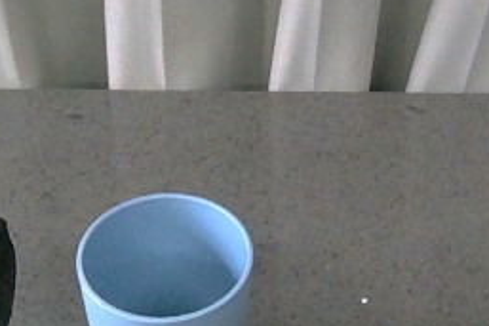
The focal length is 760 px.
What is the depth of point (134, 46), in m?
0.611
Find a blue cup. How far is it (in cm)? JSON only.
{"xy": [166, 258], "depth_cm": 38.3}
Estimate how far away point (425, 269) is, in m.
0.468
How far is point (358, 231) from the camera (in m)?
0.497
